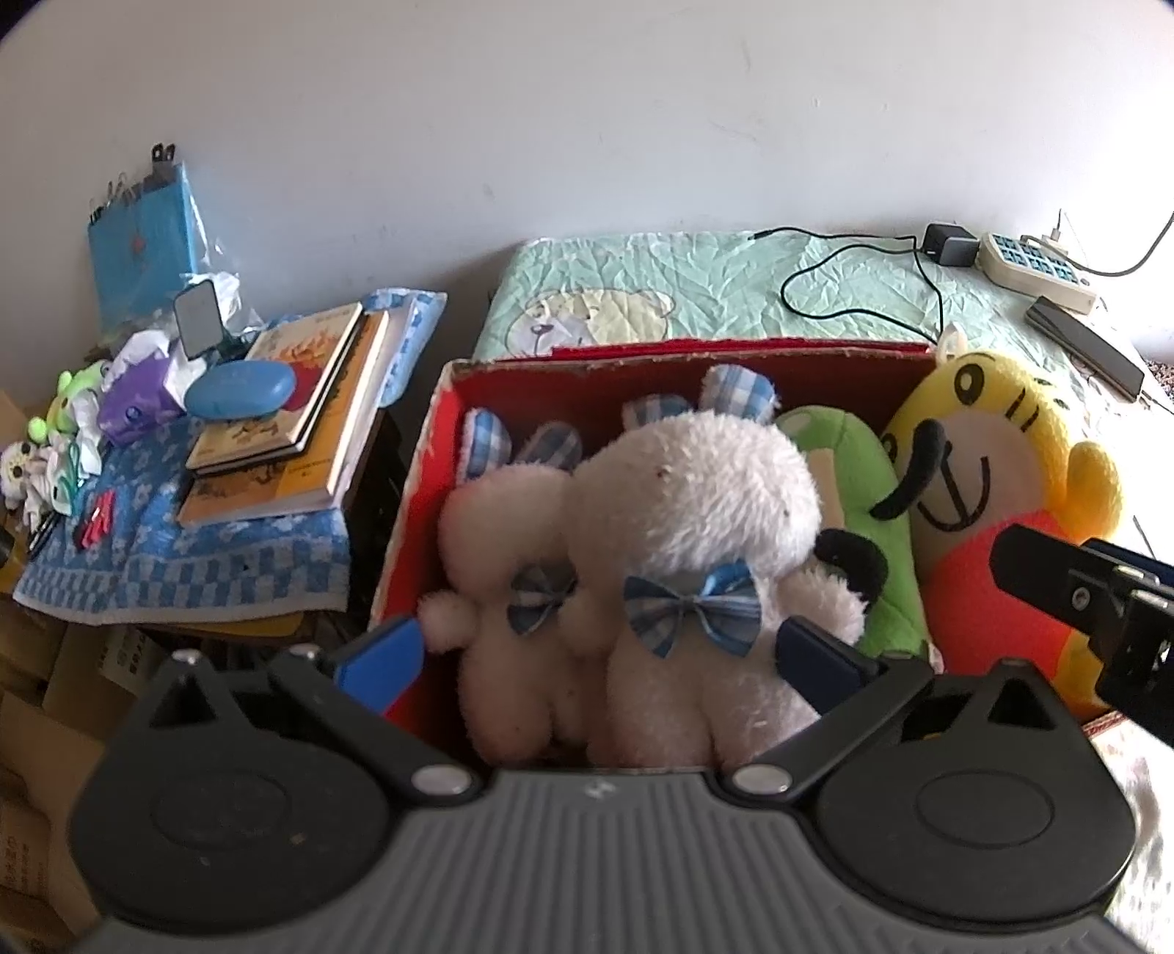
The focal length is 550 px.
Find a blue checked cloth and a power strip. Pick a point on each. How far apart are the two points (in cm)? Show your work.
Blue checked cloth: pixel (727, 607), depth: about 14.6 cm
Power strip: pixel (1017, 266), depth: about 46.4 cm
Gap in the image plane: about 53.2 cm
Depth gap = 46.4 - 14.6 = 31.8 cm
Straight-line distance = sqrt(gap in the image plane^2 + depth gap^2) = sqrt(53.2^2 + 31.8^2) = 62.0 cm
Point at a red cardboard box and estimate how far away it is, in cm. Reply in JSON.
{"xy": [585, 389], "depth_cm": 25.4}
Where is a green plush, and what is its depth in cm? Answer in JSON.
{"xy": [862, 494], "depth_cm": 18.0}
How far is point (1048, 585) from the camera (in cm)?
9.1
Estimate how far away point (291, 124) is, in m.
0.452
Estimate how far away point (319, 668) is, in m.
0.091
